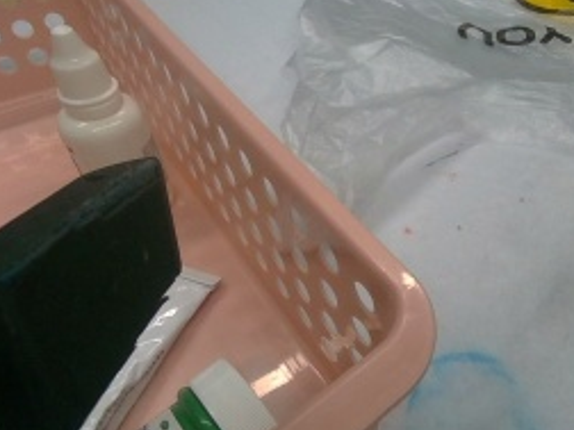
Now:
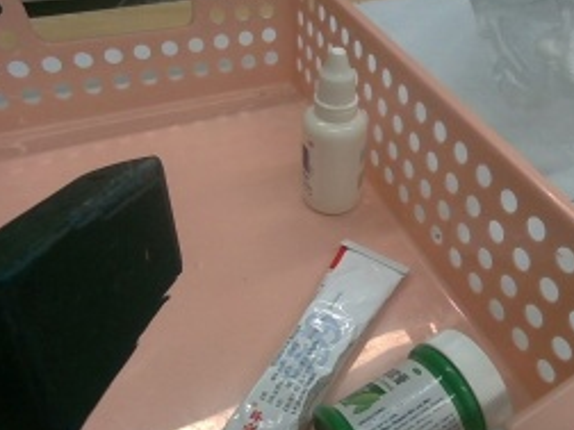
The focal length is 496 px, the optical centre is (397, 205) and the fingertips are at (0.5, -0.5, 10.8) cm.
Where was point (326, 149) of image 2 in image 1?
[92, 152]
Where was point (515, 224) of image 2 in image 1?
[284, 220]
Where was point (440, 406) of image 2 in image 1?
out of view
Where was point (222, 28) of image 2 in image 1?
out of view
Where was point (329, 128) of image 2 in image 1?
[92, 128]
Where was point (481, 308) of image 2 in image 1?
[295, 315]
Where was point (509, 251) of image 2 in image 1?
[290, 252]
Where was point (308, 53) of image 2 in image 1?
[102, 38]
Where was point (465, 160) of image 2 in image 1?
[228, 147]
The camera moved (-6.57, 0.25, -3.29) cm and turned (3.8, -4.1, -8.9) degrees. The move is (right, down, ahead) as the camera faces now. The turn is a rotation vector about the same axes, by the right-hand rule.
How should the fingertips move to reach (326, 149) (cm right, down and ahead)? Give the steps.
Same point in image 1: (92, 152)
Lens distortion: small
Corrected for the turn = (92, 152) rotated by (-3.8, 4.1, 8.9) degrees = (150, 145)
Disparity in x = 150 - 326 = -176 px
Pixels from centre = 150 - 397 = -247 px
Depth = (focal length × move right - pixels from centre × move ahead) / disparity = (496 × (-6.57) - (-247) × (-3.29)) / (-176) = (-3258.72 - 812.63) / (-176) = -4071.35 / (-176) = 23.1 cm
Right of the camera = (x - centre x) × depth / focal length = (326 - 397) × 23.1 / 496 = -3.3 cm
Down from the camera = (y - centre y) × depth / focal length = (149 - 205) × 23.1 / 496 = -2.6 cm
Offset = (right, down, depth) - fingertips = (-3.3, -2.6, 23.1) - (0.5, -0.5, 10.8) = (-3.8, -2.1, 12.3) cm
Would closing now pinch that exact spot? no
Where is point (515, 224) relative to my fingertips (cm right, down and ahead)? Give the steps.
Same point in image 1: (284, 220)
Lens distortion: small
Corrected for the turn = (284, 220) rotated by (-3.8, 4.1, 8.9) degrees = (317, 238)
Disparity in x = 317 - 515 = -198 px
Pixels from centre = 317 - 397 = -80 px
Depth = (focal length × move right - pixels from centre × move ahead) / disparity = (496 × (-6.57) - (-80) × (-3.29)) / (-198) = (-3258.72 - 263.2) / (-198) = -3521.92 / (-198) = 17.8 cm
Right of the camera = (x - centre x) × depth / focal length = (515 - 397) × 17.8 / 496 = 4.2 cm
Down from the camera = (y - centre y) × depth / focal length = (224 - 205) × 17.8 / 496 = 0.7 cm
Offset = (right, down, depth) - fingertips = (4.2, 0.7, 17.8) - (0.5, -0.5, 10.8) = (3.7, 1.2, 7.0) cm
Would closing now pinch that exact spot? no
